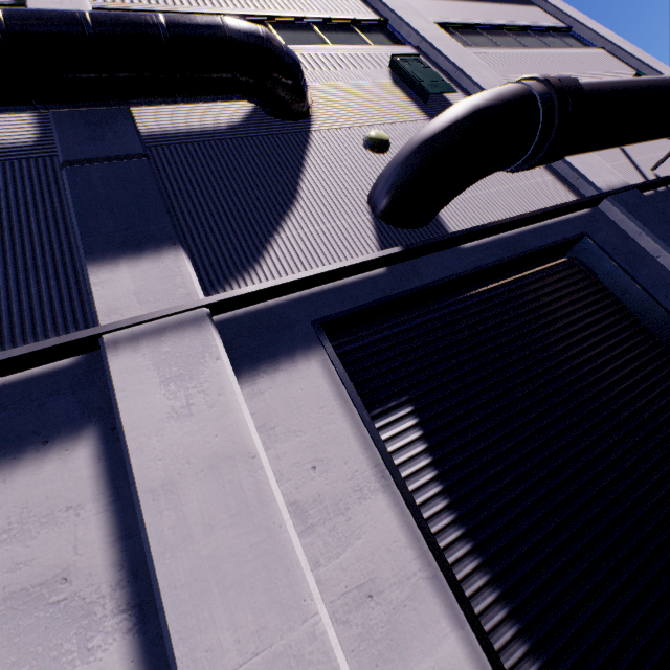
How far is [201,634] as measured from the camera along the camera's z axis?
2.18 metres

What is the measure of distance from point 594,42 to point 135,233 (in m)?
16.3

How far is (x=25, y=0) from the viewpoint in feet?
19.0

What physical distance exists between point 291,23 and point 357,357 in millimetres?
8831

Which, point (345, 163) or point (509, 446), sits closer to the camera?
point (509, 446)

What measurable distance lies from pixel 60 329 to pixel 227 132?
3847mm

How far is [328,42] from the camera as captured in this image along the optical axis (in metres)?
7.83

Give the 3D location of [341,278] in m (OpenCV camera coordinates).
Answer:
(0.08, -0.70, 4.16)

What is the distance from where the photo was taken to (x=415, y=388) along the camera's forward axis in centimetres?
393

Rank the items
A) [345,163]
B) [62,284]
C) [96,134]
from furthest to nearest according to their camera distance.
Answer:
[345,163], [96,134], [62,284]

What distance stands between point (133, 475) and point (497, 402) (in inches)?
150

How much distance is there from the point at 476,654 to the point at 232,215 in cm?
504

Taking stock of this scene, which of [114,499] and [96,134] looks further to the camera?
[96,134]

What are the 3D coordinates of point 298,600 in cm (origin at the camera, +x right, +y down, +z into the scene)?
(-25, 187, 236)

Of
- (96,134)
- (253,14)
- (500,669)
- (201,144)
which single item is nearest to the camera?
(500,669)

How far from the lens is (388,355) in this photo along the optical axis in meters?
4.09

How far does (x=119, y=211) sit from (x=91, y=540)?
129 inches

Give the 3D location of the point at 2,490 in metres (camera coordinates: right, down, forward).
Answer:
(-2.52, 1.18, 2.54)

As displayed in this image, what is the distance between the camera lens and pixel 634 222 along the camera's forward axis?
5762 mm

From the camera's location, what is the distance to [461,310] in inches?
184

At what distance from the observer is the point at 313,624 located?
231 cm

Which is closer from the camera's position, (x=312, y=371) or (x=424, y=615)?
(x=424, y=615)

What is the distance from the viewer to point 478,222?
5.27m
